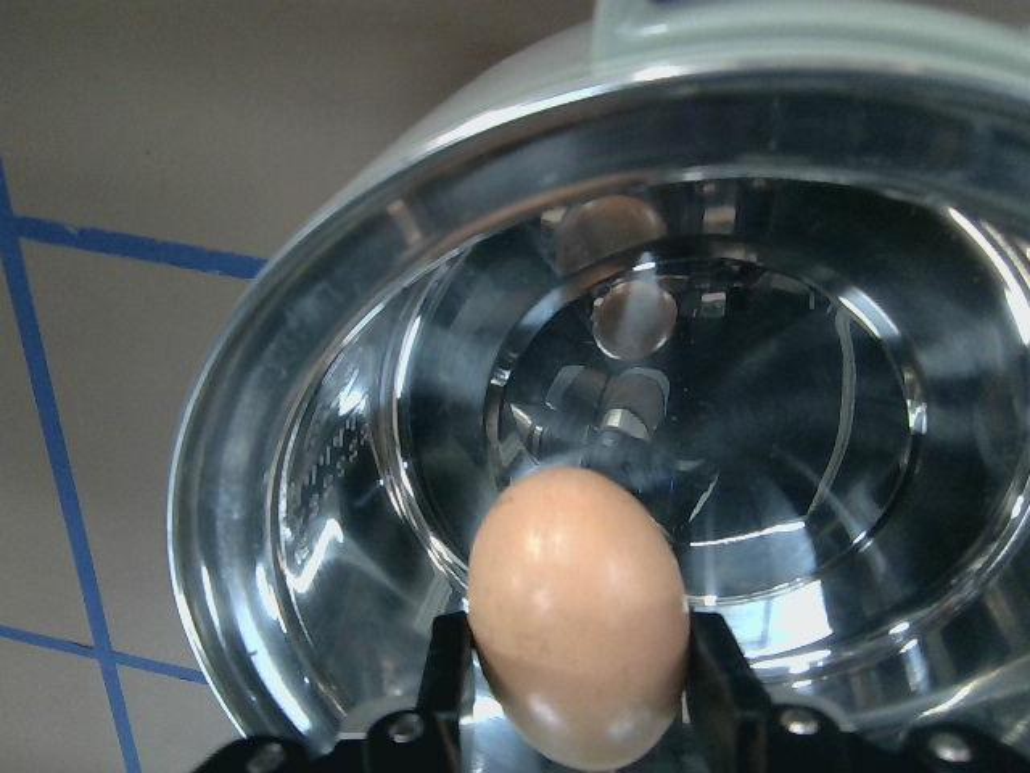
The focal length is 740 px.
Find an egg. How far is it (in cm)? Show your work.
Pixel: (576, 596)
Edge pixels: (469, 618), (688, 618)
Span in the image = 688 - 469 = 219 px
True span: about 4.4 cm
Distance from the camera = focal length * true span / span in the image = 740 * 4.4 / 219 = 14.9 cm
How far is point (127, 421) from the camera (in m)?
0.33
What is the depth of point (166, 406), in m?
0.32
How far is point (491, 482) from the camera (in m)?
0.26
